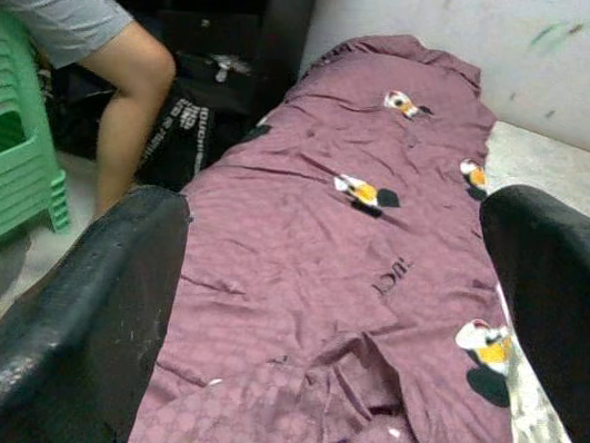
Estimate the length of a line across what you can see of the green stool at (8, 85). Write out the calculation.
Physical span ~ 43.4 cm
Opposite edges: (0, 11), (24, 220)
Span in pixels = sqrt((24 - 0)**2 + (220 - 11)**2) = 210 px
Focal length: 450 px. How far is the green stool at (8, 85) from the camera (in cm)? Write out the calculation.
Distance = focal length * physical span / span in pixels = 450 * 43.4 / 210 = 93.0 cm
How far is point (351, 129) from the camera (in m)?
1.013
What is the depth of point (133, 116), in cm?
100.2
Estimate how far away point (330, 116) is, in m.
1.042
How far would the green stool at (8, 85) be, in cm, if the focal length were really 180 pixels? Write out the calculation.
Distance = focal length * physical span / span in pixels = 180 * 43.4 / 210 = 37.2 cm
